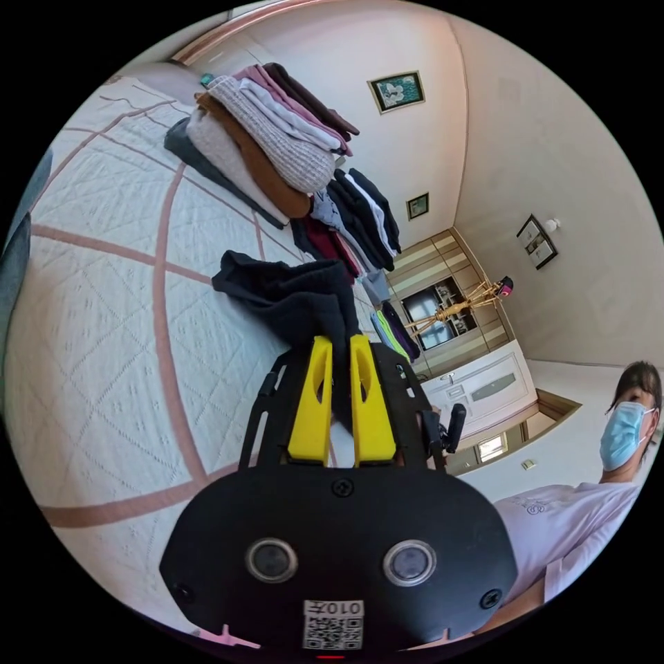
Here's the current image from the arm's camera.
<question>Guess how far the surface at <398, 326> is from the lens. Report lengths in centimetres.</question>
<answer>~129.7 centimetres</answer>
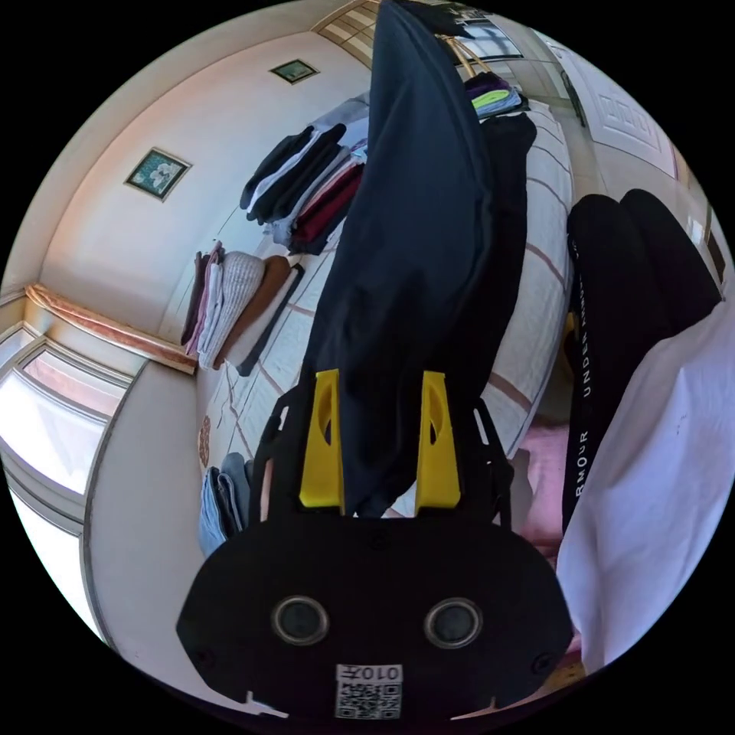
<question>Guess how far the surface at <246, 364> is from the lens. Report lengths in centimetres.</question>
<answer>~70.4 centimetres</answer>
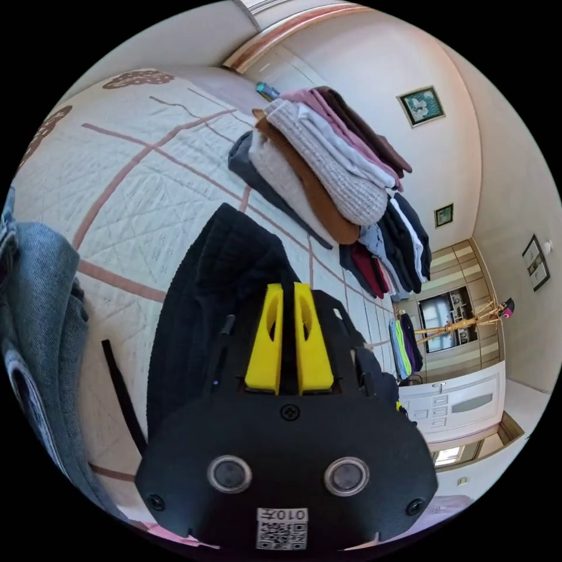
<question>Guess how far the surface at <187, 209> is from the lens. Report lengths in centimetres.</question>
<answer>~22.3 centimetres</answer>
